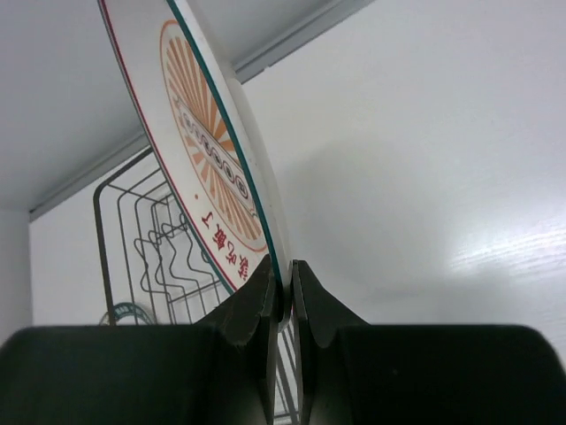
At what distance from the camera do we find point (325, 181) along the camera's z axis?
46.5 centimetres

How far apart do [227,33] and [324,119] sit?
0.719 ft

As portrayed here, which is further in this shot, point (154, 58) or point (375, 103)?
point (375, 103)

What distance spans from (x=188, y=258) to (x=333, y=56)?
378 millimetres

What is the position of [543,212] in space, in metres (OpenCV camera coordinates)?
(0.253, -0.005, 0.342)

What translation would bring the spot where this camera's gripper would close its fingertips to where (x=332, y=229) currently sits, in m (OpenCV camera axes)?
(0.059, -0.005, 0.301)

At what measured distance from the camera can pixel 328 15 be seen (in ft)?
1.645

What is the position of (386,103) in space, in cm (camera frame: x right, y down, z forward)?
(12.2, -14.4, 43.8)

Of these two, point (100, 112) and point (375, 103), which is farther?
point (100, 112)

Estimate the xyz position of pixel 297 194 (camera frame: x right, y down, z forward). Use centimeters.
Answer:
(1.1, -3.1, 48.3)

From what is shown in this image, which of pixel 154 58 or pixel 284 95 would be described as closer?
pixel 154 58

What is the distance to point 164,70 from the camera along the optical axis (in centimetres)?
17.1

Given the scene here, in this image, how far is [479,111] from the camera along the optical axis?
0.383 meters

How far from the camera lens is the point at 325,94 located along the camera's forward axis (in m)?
0.483

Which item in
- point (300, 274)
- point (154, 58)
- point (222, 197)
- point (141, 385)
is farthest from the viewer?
point (222, 197)

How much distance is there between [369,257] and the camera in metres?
0.421

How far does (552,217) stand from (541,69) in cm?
15.6

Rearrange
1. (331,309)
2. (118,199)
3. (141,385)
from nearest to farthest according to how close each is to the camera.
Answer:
(141,385), (331,309), (118,199)

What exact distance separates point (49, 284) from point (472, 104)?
884 millimetres

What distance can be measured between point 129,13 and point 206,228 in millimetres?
124

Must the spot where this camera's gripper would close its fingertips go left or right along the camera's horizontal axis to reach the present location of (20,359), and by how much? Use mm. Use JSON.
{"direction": "left", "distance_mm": 22}

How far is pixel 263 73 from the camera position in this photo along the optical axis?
1.786 feet

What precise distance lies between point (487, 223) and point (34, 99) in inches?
27.21

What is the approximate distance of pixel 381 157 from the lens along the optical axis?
0.431 meters

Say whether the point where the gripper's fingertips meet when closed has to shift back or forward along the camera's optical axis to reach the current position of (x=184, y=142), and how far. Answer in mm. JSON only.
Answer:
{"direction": "forward", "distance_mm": 49}

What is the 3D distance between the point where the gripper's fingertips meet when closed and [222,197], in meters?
0.068

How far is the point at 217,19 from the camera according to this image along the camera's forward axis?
0.512 metres
